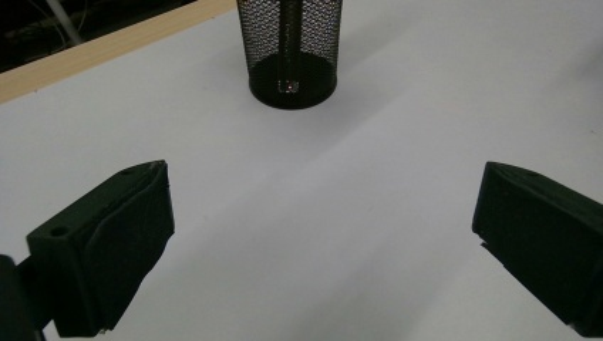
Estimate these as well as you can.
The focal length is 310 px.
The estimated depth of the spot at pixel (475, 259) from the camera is 19 centimeters.
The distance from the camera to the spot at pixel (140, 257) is 8 centimeters.
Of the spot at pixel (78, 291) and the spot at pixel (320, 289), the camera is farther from the spot at pixel (320, 289).
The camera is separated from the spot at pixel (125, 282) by 7 centimeters.
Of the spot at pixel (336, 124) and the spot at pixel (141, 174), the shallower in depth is the spot at pixel (141, 174).
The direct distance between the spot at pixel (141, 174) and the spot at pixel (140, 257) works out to 2 centimeters.
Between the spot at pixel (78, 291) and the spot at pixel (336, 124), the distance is 22 centimeters.
